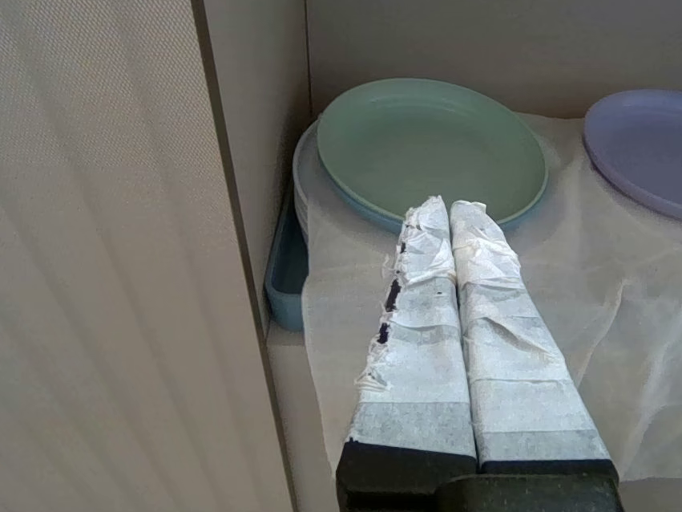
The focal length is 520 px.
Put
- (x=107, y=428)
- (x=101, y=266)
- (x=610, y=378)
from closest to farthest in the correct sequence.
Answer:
(x=101, y=266) → (x=610, y=378) → (x=107, y=428)

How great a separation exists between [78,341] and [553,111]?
53.6cm

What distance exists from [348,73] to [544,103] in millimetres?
233

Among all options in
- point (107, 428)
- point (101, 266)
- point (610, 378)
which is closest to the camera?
point (101, 266)

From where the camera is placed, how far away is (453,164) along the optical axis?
1.413 ft

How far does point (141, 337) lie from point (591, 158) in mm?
386

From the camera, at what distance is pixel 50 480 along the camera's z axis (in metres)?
0.560

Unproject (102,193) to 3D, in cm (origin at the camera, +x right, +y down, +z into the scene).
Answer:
(-11.8, -3.1, 27.7)

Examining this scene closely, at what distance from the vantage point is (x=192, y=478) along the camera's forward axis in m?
0.535

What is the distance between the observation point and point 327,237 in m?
0.377

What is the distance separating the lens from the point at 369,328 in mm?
366

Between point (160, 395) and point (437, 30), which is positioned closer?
point (160, 395)

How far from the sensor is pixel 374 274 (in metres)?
0.359

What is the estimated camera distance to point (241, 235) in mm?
302

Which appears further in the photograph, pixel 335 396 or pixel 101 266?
pixel 335 396

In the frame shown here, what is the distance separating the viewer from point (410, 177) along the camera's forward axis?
1.369 feet

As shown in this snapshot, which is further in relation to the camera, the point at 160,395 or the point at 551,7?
the point at 551,7

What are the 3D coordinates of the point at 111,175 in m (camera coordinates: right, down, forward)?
(-0.110, -0.039, 0.269)

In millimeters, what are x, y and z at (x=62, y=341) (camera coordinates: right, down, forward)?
(-184, 57, 373)

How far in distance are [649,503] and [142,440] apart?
544 mm

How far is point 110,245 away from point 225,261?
0.061 metres

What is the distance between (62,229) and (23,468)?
36.5 centimetres

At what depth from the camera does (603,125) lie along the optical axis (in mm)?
476
